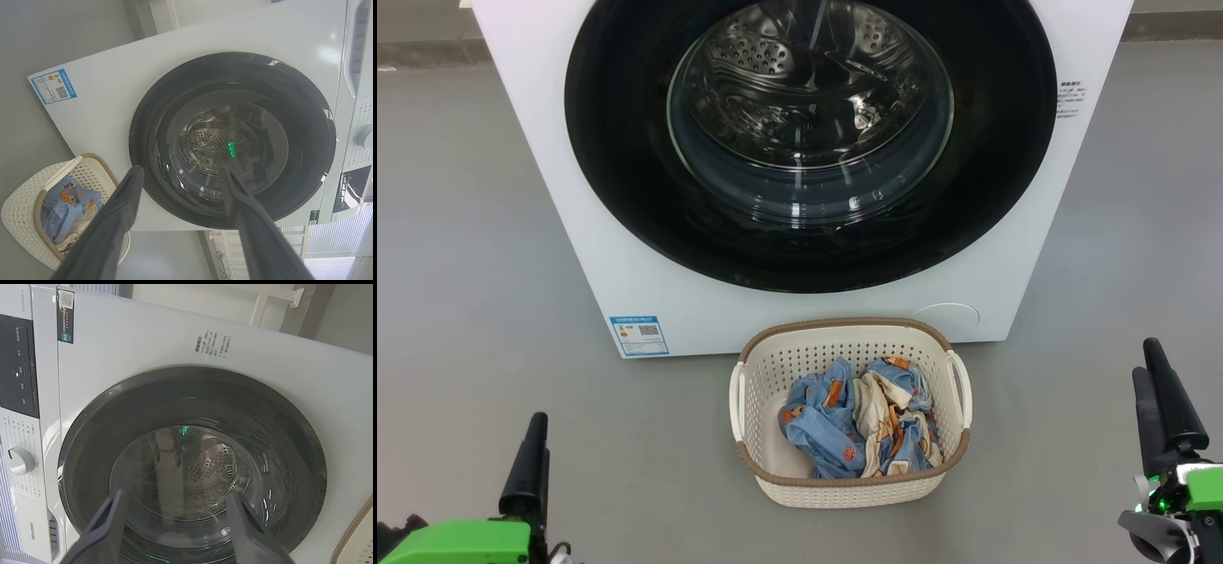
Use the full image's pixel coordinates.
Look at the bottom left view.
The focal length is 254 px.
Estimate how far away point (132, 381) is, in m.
0.334
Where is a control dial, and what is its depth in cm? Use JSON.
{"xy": [19, 461], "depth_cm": 43.8}
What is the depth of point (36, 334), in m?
0.344
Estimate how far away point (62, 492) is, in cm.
43.7
